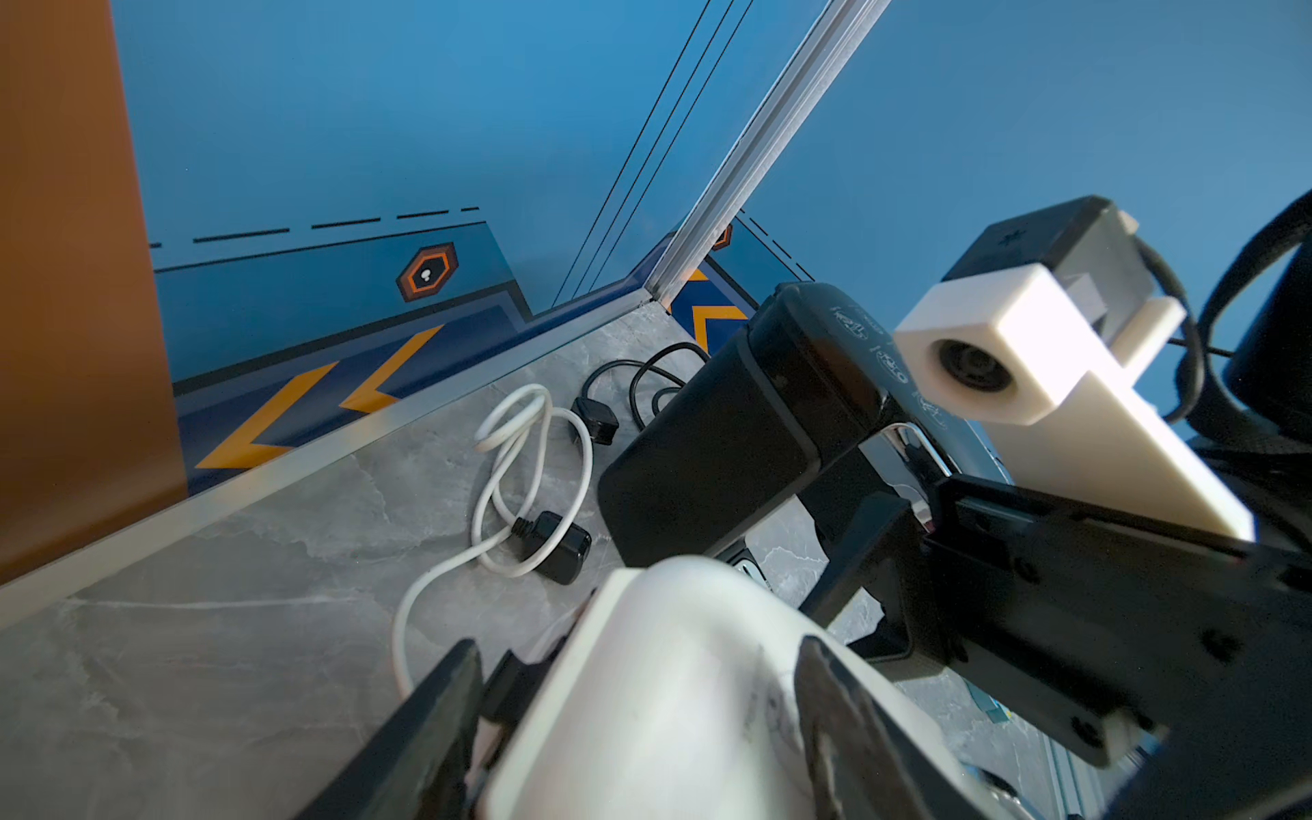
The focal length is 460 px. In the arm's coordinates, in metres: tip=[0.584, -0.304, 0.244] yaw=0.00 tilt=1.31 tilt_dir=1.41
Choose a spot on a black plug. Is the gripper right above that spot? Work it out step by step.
Black plug: pixel (594, 411)
Where the gripper would land: (642, 662)
Offset right in the picture ≈ 0.065 m (as if seen from straight overhead; perspective puts the point's pixel left of the landing spot)
Offset up in the picture ≈ 0.262 m
Picture right, in the arm's axes = (cos(yaw), sin(yaw)) = (cos(0.00), sin(0.00)) = (1.000, 0.000)
Picture up, in the arm's axes = (-sin(yaw), cos(yaw)) = (0.000, 1.000)
Move = offset right · picture right + offset up · picture up = 0.065 · (1.000, 0.000) + 0.262 · (0.000, 1.000) = (0.065, 0.262) m
Goal = tip + move = (0.584, -0.304) + (0.065, 0.262) = (0.649, -0.042) m
Distance to move = √(0.065² + 0.262²) = 0.270 m
Lined up (within 0.02 m)? 0.270 ≥ 0.02, so no
